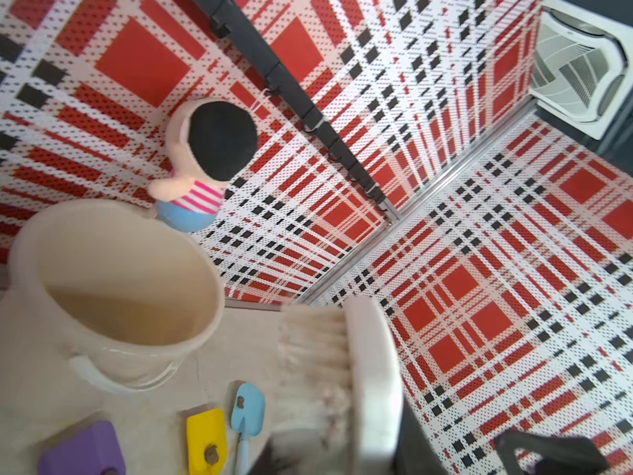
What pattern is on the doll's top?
Pink and white stripes

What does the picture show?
A blurry white brush is in front of a cream container, a small doll and some colourful plastic items, with plaid-covered walls behind.

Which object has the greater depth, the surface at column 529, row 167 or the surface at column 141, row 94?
The surface at column 529, row 167

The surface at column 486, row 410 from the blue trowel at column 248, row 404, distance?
0.548 m

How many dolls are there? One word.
One

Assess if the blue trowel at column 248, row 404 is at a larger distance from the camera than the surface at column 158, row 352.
Yes

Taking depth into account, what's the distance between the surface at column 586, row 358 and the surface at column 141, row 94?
0.923 m

